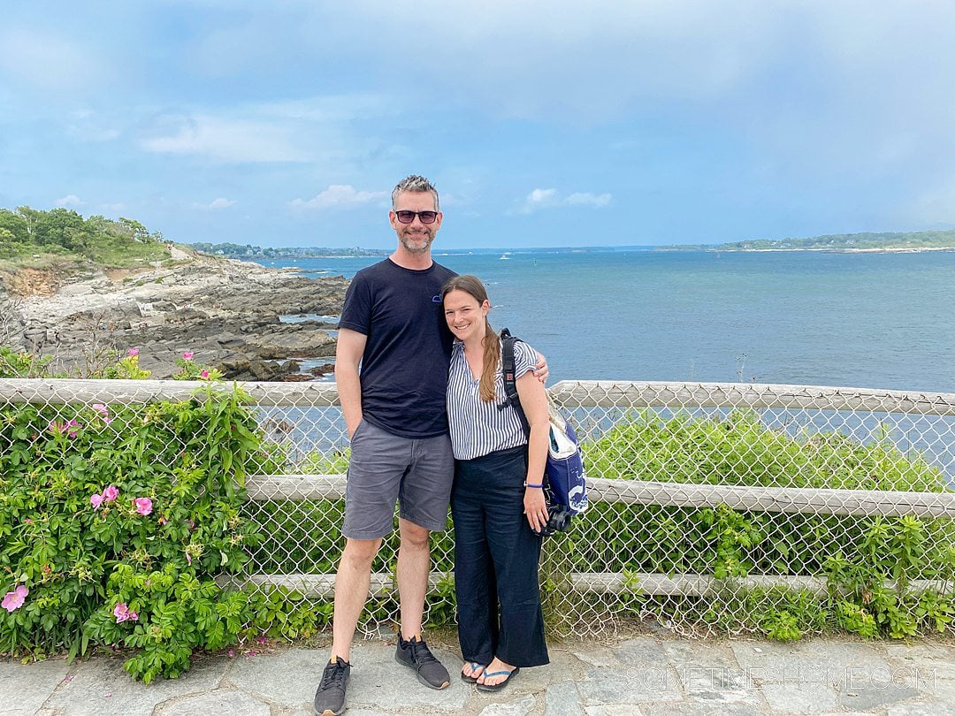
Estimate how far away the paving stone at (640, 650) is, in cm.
375.9
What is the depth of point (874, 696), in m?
3.375
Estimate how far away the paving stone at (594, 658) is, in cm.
373.6
